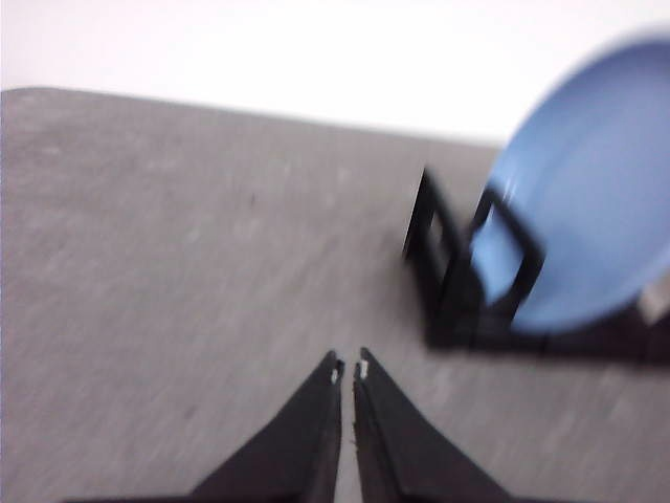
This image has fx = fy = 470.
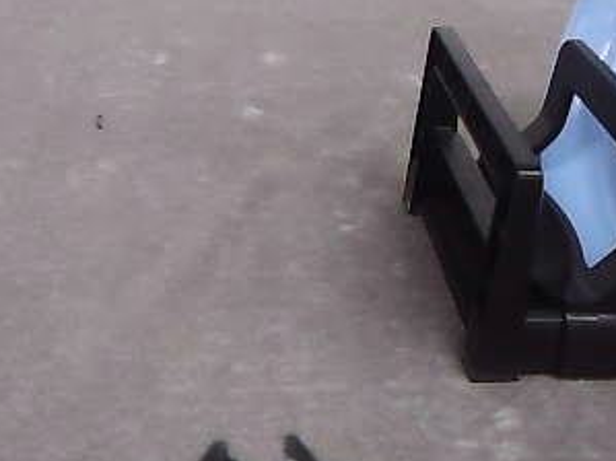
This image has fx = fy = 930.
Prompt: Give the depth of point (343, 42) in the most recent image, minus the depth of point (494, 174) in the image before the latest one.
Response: 6.2 in

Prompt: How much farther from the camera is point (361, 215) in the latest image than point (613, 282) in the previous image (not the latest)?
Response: 5.1 in

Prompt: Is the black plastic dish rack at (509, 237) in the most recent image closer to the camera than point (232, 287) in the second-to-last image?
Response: Yes

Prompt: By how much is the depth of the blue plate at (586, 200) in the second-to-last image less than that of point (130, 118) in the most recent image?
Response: 4.8 in

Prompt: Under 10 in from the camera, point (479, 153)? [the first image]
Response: No

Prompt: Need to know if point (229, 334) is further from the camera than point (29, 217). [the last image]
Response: No

